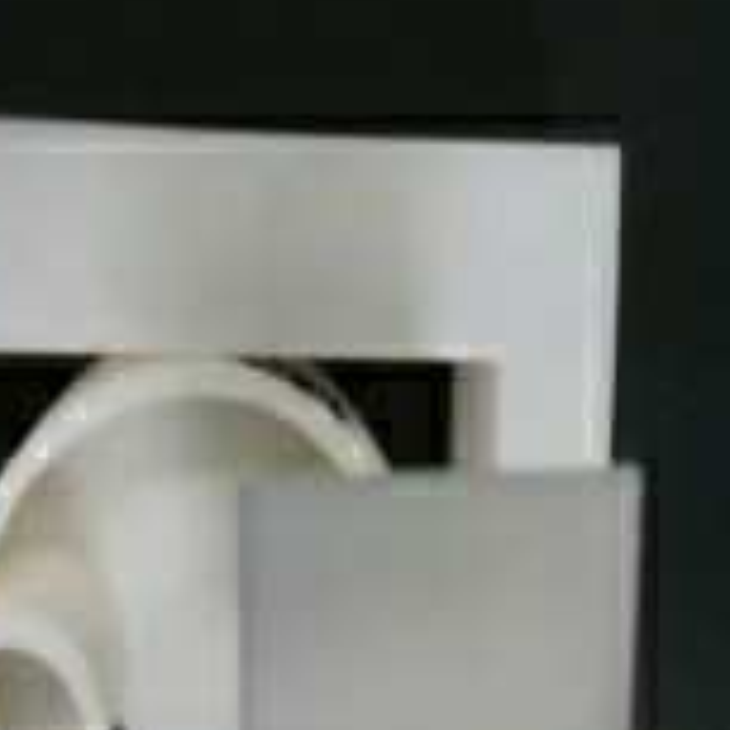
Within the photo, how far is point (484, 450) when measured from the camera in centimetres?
13.5

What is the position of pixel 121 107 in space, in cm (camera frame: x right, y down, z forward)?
(-4.6, -2.8, 14.2)

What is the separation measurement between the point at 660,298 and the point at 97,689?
11.9cm

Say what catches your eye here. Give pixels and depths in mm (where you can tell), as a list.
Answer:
- held leg (441, 675)
- seat (78, 555): 141 mm

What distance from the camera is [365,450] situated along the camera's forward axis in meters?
0.13

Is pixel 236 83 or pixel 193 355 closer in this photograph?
pixel 193 355

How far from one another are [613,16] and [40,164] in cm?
10.9

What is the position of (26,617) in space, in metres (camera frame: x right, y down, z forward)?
(-0.056, 0.023, 0.121)

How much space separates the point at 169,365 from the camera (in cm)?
12.0

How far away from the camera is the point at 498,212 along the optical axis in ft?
0.41

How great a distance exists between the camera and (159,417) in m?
0.14

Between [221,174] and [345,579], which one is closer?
[345,579]

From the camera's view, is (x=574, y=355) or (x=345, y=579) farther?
(x=574, y=355)

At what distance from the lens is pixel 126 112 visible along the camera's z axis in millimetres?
142

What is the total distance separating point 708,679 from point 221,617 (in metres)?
0.11

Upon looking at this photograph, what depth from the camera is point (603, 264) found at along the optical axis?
0.13 meters

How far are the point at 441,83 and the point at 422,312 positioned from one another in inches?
1.47

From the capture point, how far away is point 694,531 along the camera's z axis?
167mm
